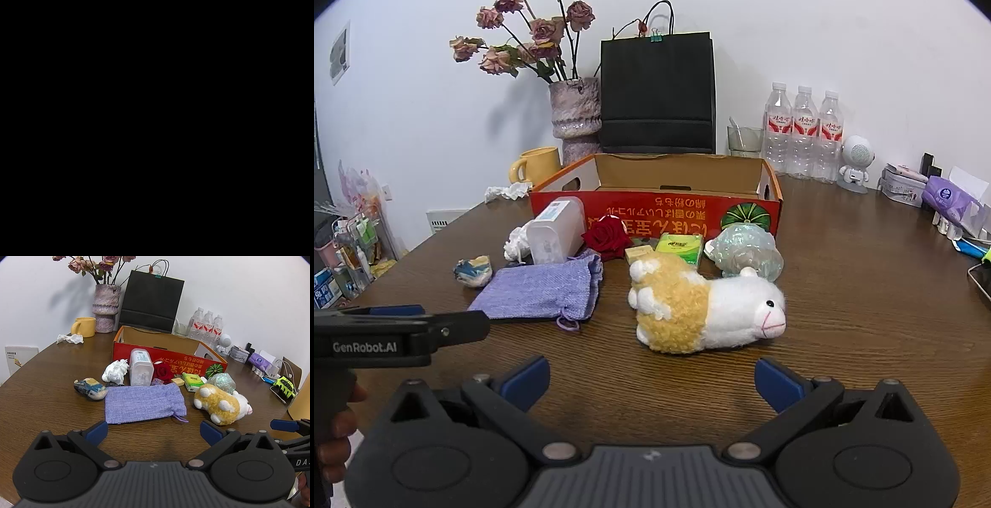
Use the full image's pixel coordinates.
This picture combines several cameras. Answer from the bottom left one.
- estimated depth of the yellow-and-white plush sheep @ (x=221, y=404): 24 centimetres
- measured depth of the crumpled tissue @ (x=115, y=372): 29 centimetres
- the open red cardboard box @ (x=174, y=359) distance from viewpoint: 37 centimetres
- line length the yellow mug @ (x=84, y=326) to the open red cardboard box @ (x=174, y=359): 41 centimetres
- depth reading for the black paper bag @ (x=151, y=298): 57 centimetres
